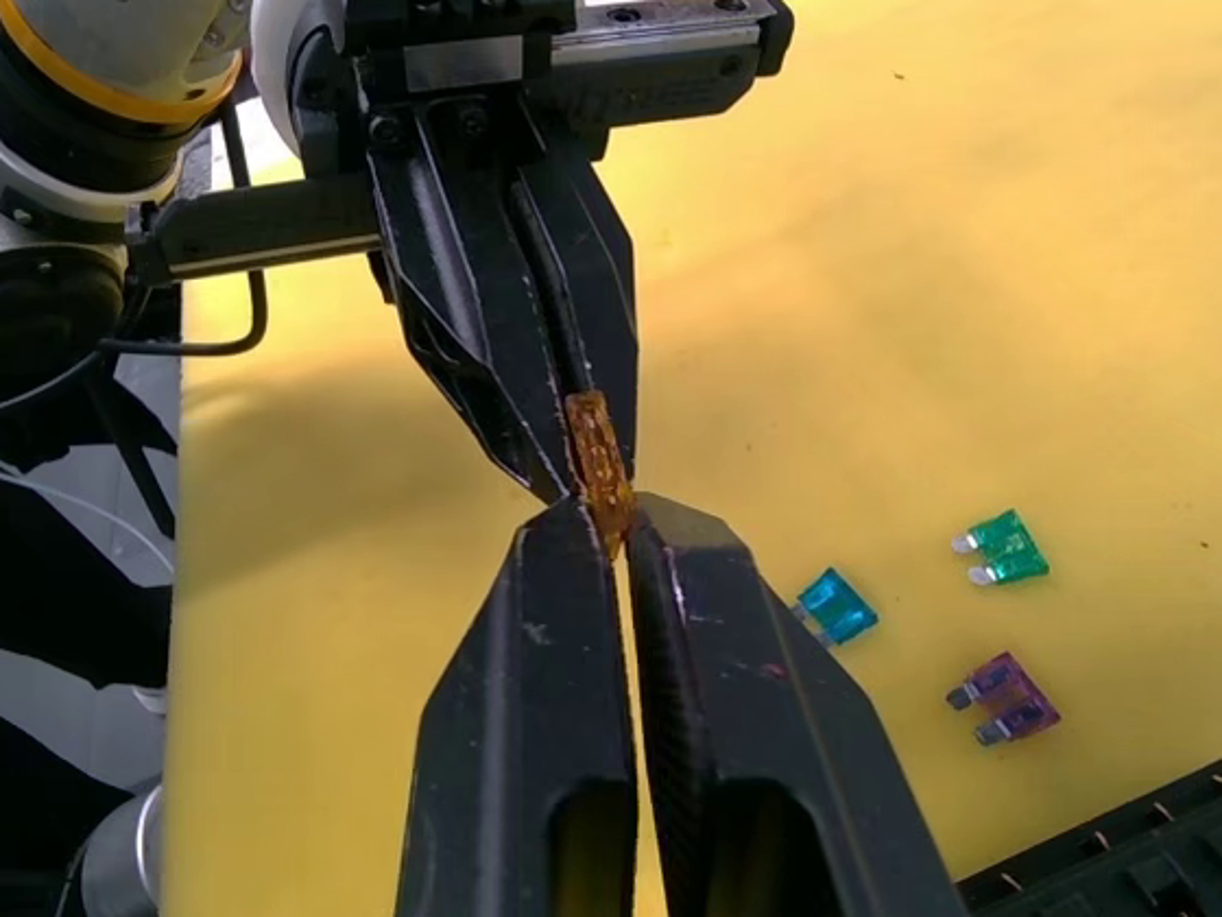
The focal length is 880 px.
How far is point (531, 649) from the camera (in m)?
0.067
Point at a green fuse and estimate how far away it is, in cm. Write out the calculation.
Pixel: (1002, 549)
Opposite edges: (984, 523), (1013, 582)
Size in the image = √((1013 - 984)² + (582 - 523)²) = 66 px
Physical size ≈ 1.6 cm
Distance = focal length × physical size / size in the image = 880 × 1.6 / 66 = 21.3 cm
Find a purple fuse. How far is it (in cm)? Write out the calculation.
Pixel: (1002, 695)
Opposite edges: (975, 729), (1035, 681)
Size in the image = √((1035 - 975)² + (729 - 681)²) = 77 px
Physical size ≈ 1.7 cm
Distance = focal length × physical size / size in the image = 880 × 1.7 / 77 = 19.4 cm
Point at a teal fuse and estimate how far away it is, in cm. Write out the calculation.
Pixel: (834, 608)
Opposite edges: (809, 587), (857, 635)
Size in the image = √((857 - 809)² + (635 - 587)²) = 68 px
Physical size ≈ 1.6 cm
Distance = focal length × physical size / size in the image = 880 × 1.6 / 68 = 20.7 cm
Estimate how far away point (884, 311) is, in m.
0.290
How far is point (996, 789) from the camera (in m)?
0.199
